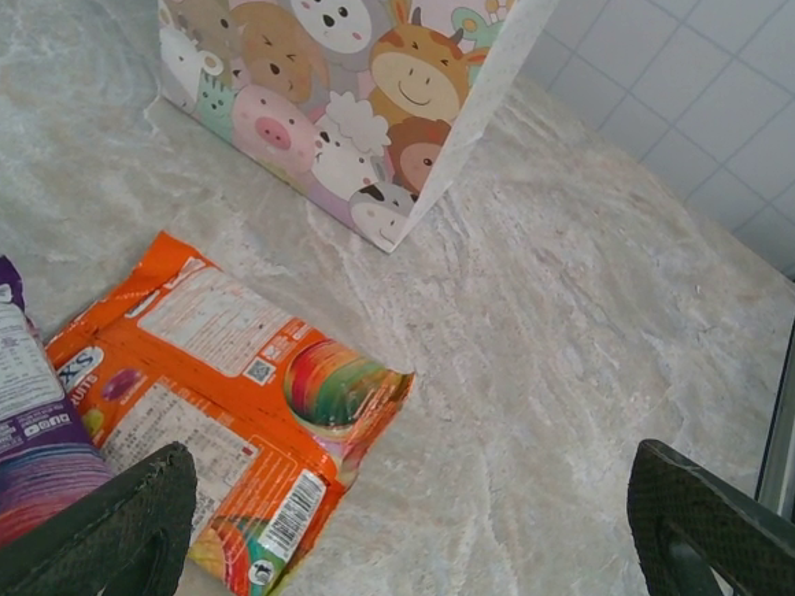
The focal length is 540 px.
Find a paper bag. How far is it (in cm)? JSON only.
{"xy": [339, 78], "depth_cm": 30.5}
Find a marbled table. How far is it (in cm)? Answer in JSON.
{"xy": [585, 367], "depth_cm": 38.3}
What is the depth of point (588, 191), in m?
0.52
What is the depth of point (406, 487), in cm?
28.9
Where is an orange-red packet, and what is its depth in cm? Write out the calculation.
Pixel: (228, 406)
Edges: (68, 324), (341, 497)
Size in the image = sqrt((341 - 68)^2 + (497 - 324)^2) = 323 px
Physical size ≈ 16.4 cm
Distance = focal length * physical size / size in the image = 540 * 16.4 / 323 = 27.4 cm
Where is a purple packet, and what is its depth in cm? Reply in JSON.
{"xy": [8, 433], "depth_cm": 21.2}
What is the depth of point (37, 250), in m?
0.30
